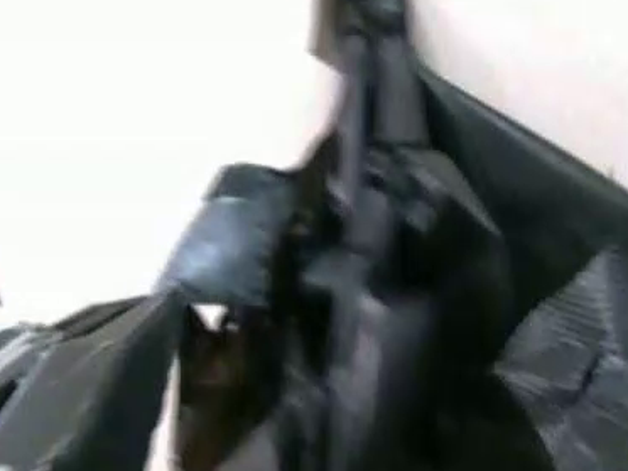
[request] Could you estimate how much farther the point at (x=32, y=247) is from the camera than the point at (x=500, y=411)? No need to be exact. Tell me briefly.
[reply] 27 cm behind.
[request] Could you estimate how much farther the point at (x=32, y=71) is from the camera than the point at (x=331, y=46)? No need to be exact. Tell me briefly.
[reply] 18 cm behind.
[request] Along the viewing direction, how far away is the point at (x=495, y=107)? No need to be exact. Tell me briefly.
[reply] 37 cm from the camera.
[request] Quick one: depth of the point at (x=547, y=183)? No need to be exact. Tell me briefly.
[reply] Close to 33 cm.
[request] How far are the point at (x=495, y=107) and the point at (x=500, y=411) from each other? No need to be exact. Tell me briefly.
[reply] roughly 15 cm
